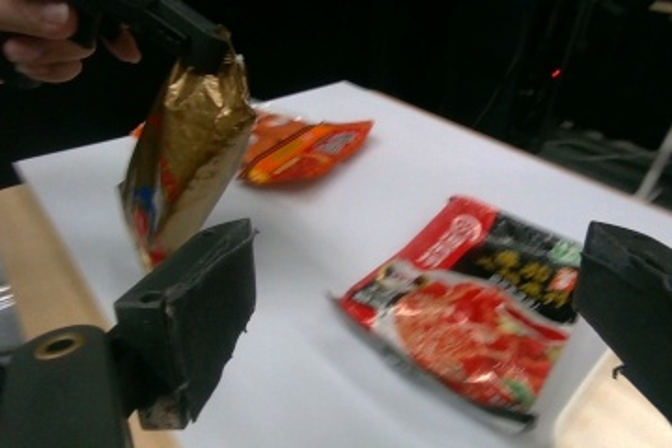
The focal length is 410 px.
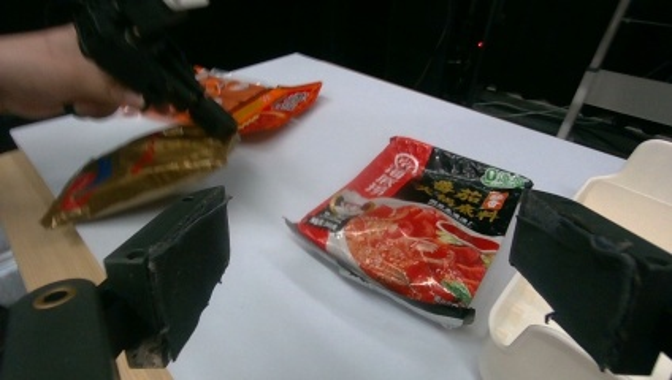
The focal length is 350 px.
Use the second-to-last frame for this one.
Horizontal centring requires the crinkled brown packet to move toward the right.
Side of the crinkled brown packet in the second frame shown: left.
